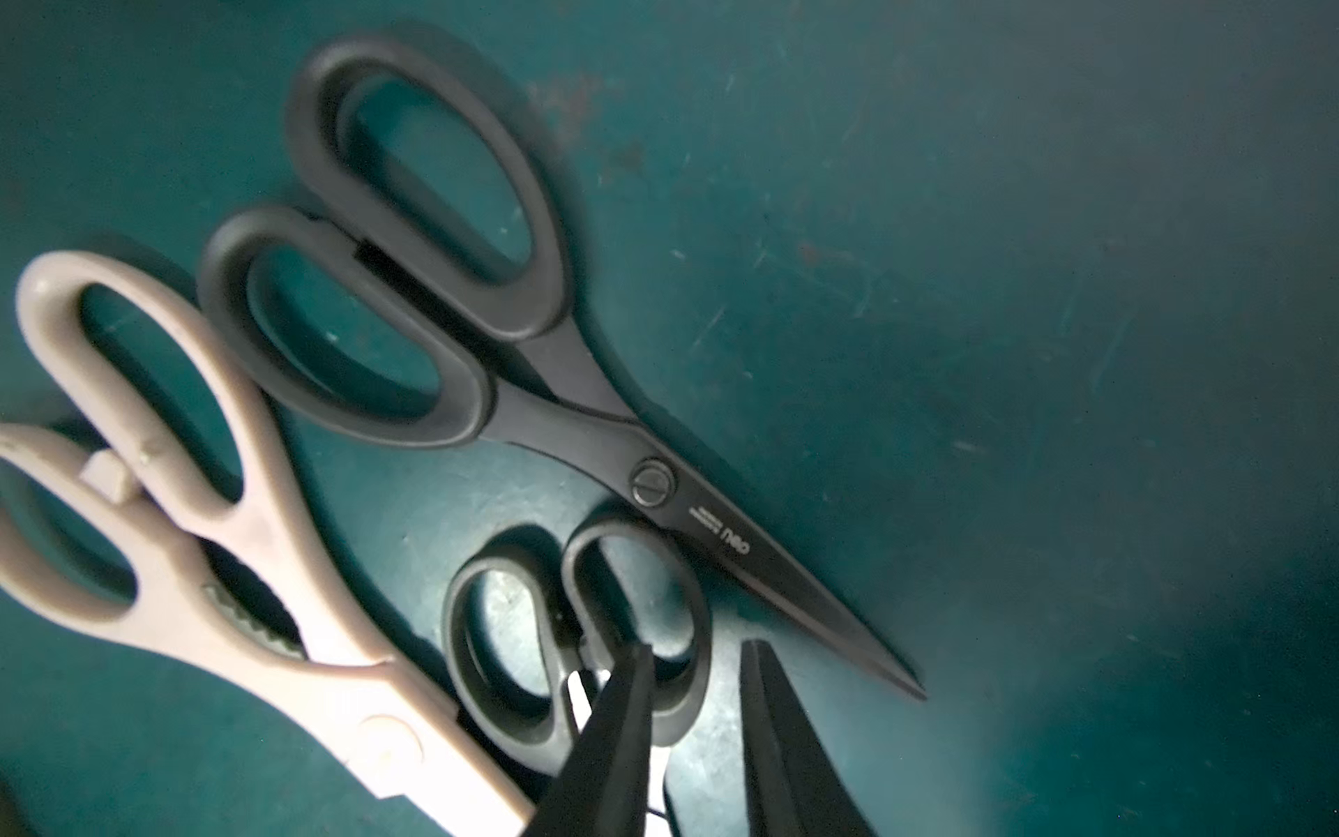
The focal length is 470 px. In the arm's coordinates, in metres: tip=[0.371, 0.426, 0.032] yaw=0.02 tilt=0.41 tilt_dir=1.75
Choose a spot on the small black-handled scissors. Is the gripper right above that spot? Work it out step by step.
Small black-handled scissors: at (579, 635)
Going straight down, the gripper lands at: (683, 644)
Gap right in the image: about -0.025 m
Gap up in the image: about 0.000 m
Image right, in the arm's axes = (cos(yaw), sin(yaw)) = (cos(0.02), sin(0.02)) = (1.000, 0.020)
Image up, in the arm's axes = (-sin(yaw), cos(yaw)) = (-0.020, 1.000)
Move = gap right * image right + gap up * image up = -0.025 * (1.000, 0.020) + 0.000 * (-0.020, 1.000) = (-0.025, -0.001) m
New position = tip + move = (0.371, 0.426) + (-0.025, -0.001) = (0.346, 0.425) m
Length of the move = sqrt((-0.025)^2 + (-0.001)^2) = 0.025 m
Lined up (within 0.02 m)? 0.025 >= 0.02, so no
